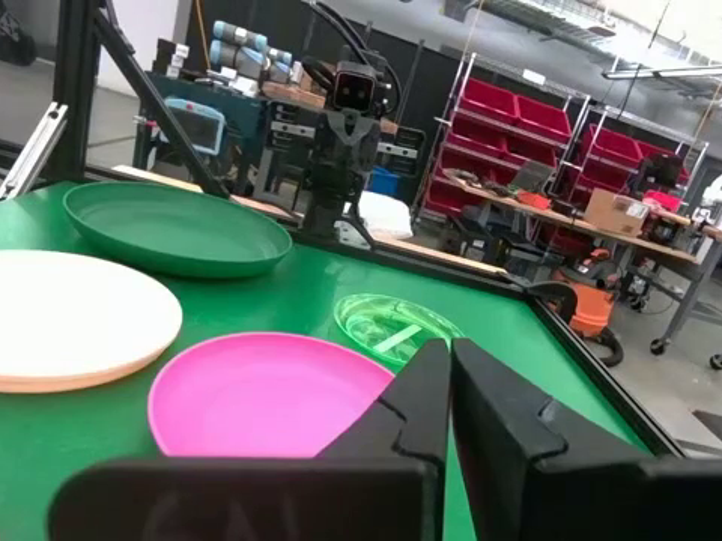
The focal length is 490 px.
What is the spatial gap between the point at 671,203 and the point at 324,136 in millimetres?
3851

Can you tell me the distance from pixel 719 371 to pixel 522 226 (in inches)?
71.35

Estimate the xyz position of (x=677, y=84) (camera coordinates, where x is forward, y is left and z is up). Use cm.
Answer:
(466.6, -320.0, 188.0)

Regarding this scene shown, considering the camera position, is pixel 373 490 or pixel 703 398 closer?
pixel 373 490

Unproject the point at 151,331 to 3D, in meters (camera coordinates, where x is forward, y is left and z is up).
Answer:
(0.401, 0.166, -0.048)

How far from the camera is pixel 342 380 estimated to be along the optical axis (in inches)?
16.26

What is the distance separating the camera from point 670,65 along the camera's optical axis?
4.56 m

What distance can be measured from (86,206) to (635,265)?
4.02 m

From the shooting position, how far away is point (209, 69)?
9.235 ft

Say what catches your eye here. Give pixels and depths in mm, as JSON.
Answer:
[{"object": "magenta plate", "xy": [262, 394], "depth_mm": 377}]

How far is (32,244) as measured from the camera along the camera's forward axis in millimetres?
512

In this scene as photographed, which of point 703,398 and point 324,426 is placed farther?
point 703,398

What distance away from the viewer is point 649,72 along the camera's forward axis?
15.171ft

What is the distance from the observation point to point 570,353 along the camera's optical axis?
2.116 feet

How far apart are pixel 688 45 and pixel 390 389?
5800 millimetres

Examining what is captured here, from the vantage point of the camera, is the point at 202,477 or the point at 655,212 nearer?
the point at 202,477

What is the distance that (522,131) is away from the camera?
12.299 feet

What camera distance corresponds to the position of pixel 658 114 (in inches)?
187.35
